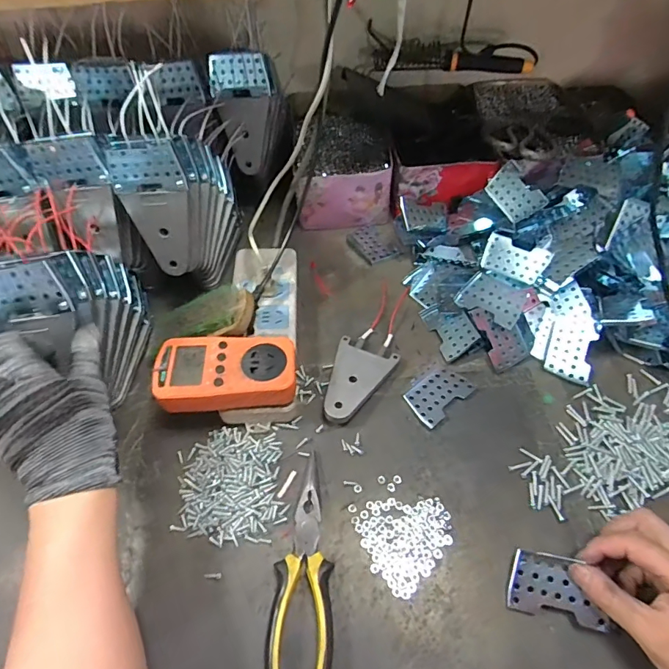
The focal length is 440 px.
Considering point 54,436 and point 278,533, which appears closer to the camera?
point 54,436

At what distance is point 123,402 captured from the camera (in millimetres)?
475

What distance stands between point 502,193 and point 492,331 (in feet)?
0.639

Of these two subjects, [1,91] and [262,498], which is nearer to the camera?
[262,498]

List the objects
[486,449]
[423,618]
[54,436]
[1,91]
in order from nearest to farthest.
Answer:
[54,436] < [423,618] < [486,449] < [1,91]

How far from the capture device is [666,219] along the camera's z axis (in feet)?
1.601

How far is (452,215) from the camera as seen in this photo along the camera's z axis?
60.0 cm

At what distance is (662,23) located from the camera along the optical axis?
608mm

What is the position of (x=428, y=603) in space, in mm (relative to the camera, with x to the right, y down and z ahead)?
(76, 219, 357)

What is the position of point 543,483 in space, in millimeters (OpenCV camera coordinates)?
(193, 137, 405)

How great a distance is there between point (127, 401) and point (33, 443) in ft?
0.557

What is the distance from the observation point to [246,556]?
0.377m

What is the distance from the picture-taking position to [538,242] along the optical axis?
53.6 cm

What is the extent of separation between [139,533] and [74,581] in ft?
0.390

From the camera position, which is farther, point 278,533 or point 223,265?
point 223,265

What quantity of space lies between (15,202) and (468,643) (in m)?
0.553

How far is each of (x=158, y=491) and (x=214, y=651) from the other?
14.2 centimetres

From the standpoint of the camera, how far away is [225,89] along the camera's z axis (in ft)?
1.728

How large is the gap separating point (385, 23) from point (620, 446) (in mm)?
597

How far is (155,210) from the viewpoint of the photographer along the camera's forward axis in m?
0.438

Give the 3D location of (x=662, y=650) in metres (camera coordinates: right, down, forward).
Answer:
(0.220, 0.211, 0.294)

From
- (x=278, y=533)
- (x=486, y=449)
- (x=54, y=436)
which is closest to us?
(x=54, y=436)

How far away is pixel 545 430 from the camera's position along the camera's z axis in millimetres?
440
